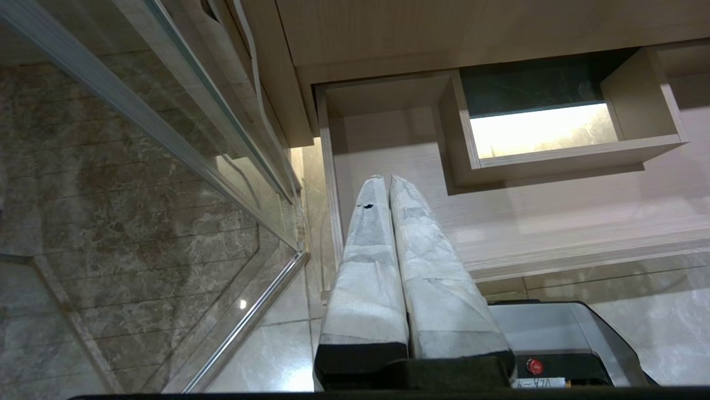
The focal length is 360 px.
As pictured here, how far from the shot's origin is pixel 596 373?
68.4 centimetres

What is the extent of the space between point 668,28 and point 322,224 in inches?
31.37

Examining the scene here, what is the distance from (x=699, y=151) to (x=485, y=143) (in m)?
0.50

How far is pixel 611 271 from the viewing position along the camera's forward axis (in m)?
0.97

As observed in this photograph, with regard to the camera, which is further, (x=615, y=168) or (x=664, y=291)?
(x=664, y=291)

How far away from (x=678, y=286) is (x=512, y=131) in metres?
0.69

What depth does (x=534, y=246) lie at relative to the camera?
740 millimetres

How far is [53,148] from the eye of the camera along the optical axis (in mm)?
974

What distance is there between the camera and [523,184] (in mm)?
772

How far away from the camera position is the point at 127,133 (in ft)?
3.16

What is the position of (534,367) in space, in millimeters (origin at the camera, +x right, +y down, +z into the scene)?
(354, 312, 679)

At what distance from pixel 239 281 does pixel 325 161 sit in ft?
1.43

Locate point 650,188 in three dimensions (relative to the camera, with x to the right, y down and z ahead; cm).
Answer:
(67.4, -3.7, 78.9)

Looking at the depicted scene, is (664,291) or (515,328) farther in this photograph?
(664,291)

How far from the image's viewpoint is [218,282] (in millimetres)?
882

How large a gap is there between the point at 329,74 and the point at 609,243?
57.9cm

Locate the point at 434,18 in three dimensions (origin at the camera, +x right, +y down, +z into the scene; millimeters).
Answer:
(118, -264, 501)

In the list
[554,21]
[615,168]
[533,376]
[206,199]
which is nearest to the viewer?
[554,21]

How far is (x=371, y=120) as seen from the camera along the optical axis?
2.542 feet

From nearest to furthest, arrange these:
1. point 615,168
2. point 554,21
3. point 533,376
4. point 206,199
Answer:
point 554,21 < point 533,376 < point 615,168 < point 206,199

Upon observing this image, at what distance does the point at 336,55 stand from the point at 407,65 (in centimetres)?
13.3

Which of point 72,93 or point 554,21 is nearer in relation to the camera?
point 554,21

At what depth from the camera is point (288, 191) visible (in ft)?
2.76
